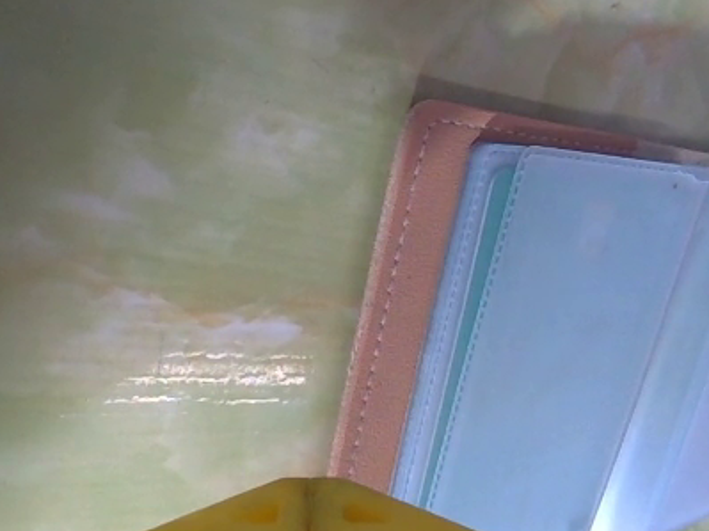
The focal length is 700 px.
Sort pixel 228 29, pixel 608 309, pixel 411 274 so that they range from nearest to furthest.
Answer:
1. pixel 228 29
2. pixel 411 274
3. pixel 608 309

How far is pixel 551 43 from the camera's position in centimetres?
12.9

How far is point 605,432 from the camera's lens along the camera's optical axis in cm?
16.1

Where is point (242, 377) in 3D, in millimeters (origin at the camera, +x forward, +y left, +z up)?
(117, 19, -19)

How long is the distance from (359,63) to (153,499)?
7.9 cm

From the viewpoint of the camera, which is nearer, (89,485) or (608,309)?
(89,485)

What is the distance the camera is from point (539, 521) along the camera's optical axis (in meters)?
0.159

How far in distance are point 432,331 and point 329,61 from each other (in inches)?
2.00

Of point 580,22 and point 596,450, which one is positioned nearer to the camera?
point 580,22

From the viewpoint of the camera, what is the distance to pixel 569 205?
0.129m

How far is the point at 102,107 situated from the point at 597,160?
8.7 cm

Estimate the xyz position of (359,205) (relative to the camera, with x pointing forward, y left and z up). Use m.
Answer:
(0.118, -0.001, 0.010)

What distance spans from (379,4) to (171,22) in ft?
0.110

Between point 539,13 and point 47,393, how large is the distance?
0.104m

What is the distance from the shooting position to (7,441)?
98mm

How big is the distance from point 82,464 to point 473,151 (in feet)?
0.265

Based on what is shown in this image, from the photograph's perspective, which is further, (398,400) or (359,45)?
(398,400)

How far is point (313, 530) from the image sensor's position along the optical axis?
0.248 ft

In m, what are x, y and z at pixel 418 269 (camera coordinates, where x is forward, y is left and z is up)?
(0.122, -0.011, -0.001)

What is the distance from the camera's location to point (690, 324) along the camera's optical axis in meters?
0.164

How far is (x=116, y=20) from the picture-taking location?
0.287 ft

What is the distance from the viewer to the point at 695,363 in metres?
0.171

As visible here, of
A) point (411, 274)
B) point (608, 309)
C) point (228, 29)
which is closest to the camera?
point (228, 29)
